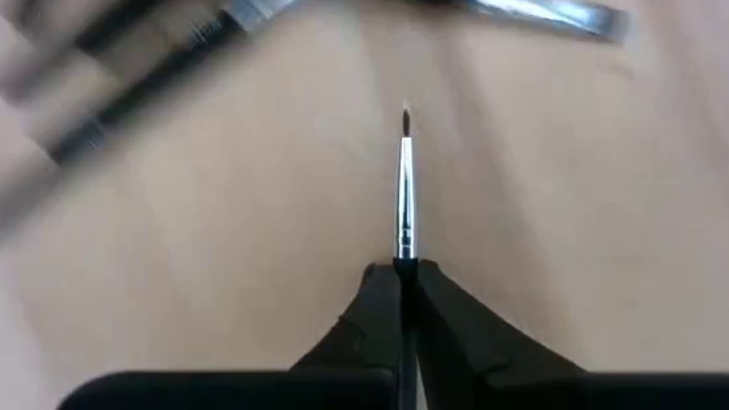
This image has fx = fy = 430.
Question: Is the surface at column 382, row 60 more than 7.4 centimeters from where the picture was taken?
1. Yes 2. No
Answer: 1. Yes

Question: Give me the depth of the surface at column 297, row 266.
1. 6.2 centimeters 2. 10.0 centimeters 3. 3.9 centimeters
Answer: 2. 10.0 centimeters

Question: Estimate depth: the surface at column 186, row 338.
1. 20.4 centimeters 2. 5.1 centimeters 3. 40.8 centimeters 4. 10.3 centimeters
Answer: 4. 10.3 centimeters

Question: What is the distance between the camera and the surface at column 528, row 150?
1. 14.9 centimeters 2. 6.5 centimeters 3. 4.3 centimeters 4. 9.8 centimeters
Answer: 4. 9.8 centimeters

